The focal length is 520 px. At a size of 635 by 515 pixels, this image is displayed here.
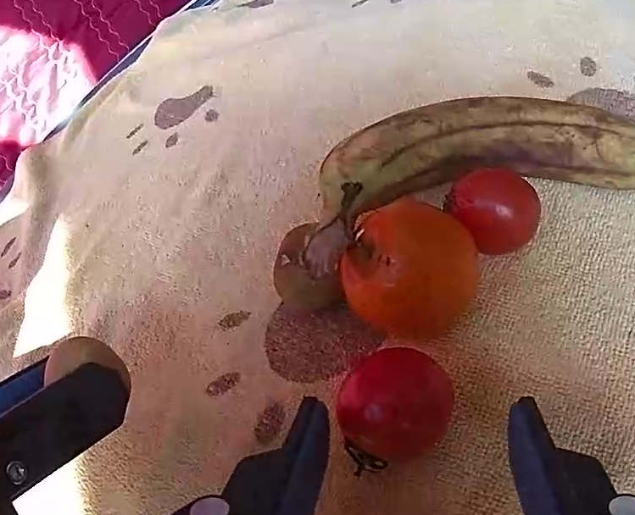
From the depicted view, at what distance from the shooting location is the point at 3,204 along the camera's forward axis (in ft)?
1.069

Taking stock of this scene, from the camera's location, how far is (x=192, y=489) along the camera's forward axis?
5.66 inches

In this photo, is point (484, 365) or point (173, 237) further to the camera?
point (173, 237)

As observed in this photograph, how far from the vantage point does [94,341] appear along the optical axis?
0.462ft

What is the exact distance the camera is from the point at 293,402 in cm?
15.3

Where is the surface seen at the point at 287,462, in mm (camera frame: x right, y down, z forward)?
(-7, 39, 94)

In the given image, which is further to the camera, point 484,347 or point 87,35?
point 87,35

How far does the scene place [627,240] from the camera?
0.146 meters

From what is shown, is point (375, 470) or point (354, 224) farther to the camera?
point (354, 224)

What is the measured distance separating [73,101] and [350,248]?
2.874ft

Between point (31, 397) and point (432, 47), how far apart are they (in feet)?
0.758

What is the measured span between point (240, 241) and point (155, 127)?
137 millimetres

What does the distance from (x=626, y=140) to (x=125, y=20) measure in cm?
97.2

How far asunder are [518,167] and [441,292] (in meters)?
0.063

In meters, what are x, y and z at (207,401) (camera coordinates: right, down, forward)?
(-0.037, 0.046, 0.165)

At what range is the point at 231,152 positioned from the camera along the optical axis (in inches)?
9.85

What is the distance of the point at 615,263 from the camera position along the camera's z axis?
143 mm

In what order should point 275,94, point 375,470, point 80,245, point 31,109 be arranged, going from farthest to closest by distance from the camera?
1. point 31,109
2. point 275,94
3. point 80,245
4. point 375,470

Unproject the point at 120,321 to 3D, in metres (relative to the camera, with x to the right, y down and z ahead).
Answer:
(-0.082, 0.025, 0.203)

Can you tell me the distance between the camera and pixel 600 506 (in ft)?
0.227

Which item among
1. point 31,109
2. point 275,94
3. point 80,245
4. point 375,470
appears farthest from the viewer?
point 31,109

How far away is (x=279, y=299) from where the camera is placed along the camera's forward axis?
182 millimetres

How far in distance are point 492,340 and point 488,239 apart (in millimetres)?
31
